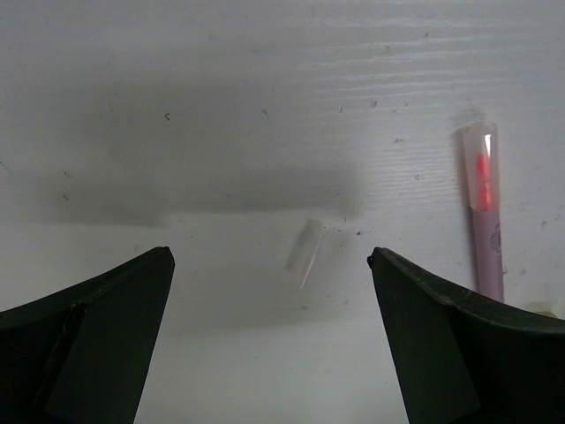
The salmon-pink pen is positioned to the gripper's right.
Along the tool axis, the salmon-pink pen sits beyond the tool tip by 0.034m.
